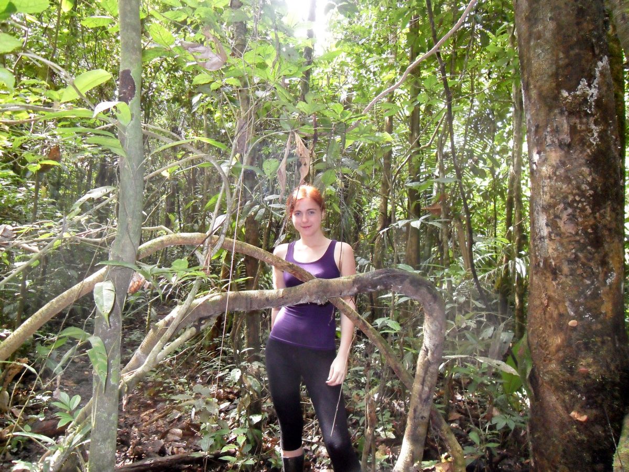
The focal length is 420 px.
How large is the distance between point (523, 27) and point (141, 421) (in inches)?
133

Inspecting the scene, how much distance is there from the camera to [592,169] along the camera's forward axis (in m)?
1.39

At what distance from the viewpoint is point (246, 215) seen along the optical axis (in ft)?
6.83

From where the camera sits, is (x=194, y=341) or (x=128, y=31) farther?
(x=194, y=341)

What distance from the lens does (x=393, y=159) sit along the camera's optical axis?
407 cm

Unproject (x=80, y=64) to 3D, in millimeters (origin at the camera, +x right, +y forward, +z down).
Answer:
(-2635, 4762, -1927)

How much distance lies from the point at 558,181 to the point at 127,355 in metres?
4.45

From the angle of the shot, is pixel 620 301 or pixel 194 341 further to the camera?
pixel 194 341

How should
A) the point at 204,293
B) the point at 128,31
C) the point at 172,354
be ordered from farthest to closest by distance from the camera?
1. the point at 172,354
2. the point at 204,293
3. the point at 128,31

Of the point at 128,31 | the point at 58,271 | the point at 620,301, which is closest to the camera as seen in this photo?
the point at 128,31

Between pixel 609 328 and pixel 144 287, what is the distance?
1508 mm

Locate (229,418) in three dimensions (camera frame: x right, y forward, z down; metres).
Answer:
(-0.59, 2.94, 1.27)

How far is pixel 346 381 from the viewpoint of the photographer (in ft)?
10.5

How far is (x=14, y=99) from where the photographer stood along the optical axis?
5.03ft

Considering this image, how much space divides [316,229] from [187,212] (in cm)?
511

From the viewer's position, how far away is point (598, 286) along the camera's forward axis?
1.38 m

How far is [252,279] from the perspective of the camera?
340 cm

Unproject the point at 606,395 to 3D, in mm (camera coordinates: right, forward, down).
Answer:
(948, 1375, 517)

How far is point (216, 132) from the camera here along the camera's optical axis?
4676 mm

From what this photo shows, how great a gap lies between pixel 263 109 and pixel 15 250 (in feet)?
7.01

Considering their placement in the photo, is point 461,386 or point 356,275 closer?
point 356,275

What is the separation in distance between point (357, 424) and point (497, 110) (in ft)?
8.63

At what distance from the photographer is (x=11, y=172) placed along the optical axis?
10.5 feet
